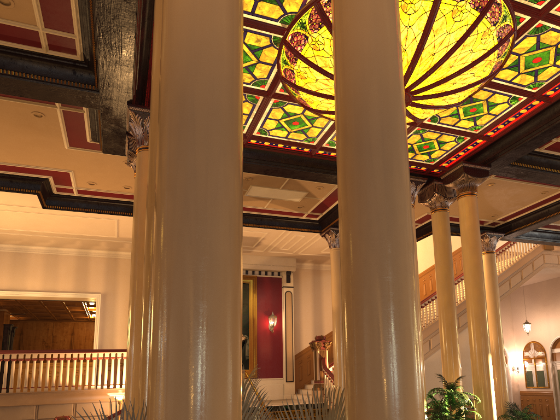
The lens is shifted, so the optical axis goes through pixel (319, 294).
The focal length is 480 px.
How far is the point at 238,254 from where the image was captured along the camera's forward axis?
188 centimetres

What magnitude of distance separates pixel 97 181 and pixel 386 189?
9000 mm

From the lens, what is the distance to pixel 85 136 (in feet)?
25.7

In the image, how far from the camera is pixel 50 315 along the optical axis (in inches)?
681

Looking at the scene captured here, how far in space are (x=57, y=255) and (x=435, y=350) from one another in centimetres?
1173

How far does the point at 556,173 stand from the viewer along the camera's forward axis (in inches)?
367

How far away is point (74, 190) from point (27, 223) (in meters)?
3.32

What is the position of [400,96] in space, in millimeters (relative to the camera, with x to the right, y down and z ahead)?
(383, -951, 2280)

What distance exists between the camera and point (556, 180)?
9.60 m

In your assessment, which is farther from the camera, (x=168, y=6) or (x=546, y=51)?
(x=546, y=51)

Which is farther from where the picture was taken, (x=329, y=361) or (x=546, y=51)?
(x=329, y=361)

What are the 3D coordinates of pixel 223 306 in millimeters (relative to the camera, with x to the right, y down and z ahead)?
(-348, 44, 1775)

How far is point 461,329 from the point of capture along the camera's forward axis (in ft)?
48.6

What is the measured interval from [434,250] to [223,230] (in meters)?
8.14

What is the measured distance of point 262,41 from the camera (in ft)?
19.0

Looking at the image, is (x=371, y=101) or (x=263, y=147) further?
(x=263, y=147)

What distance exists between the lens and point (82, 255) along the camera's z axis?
1452 centimetres

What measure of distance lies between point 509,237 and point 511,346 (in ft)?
27.5

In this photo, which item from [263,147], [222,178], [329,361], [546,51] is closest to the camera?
[222,178]

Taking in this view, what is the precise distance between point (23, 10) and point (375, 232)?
547cm

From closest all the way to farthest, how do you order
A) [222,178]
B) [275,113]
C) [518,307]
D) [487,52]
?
[222,178]
[487,52]
[275,113]
[518,307]

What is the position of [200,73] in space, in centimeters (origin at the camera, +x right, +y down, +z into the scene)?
(-48, -88, 189)

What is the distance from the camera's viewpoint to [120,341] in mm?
14514
